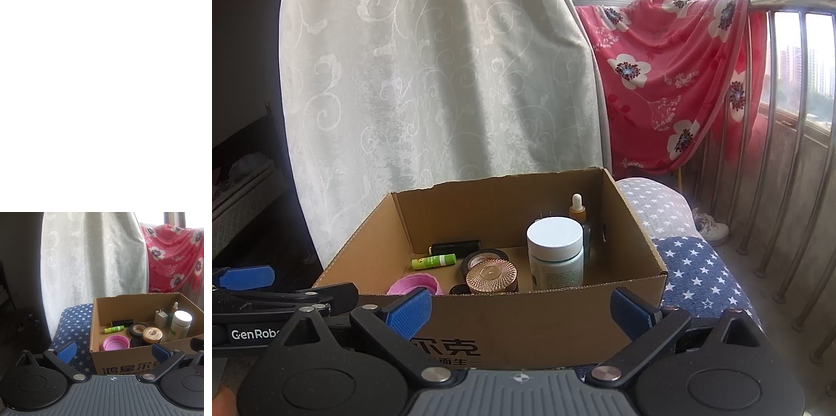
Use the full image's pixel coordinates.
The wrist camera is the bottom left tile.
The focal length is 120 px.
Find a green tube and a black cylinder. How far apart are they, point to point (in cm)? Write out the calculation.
Green tube: at (114, 329), depth ≈ 38.9 cm
Black cylinder: at (122, 322), depth ≈ 40.6 cm
Gap in the image plane ≈ 3.5 cm
Depth gap = 40.6 − 38.9 = 1.7 cm
Total distance = √(gap in the image plane² + depth gap²) = √(3.5² + 1.7²) = 3.9 cm
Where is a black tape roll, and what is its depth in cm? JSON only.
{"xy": [137, 329], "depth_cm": 39.0}
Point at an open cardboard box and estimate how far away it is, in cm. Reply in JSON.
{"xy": [202, 328], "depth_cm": 27.4}
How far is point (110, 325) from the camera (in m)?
0.425
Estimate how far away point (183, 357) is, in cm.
8.3
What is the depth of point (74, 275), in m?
0.553
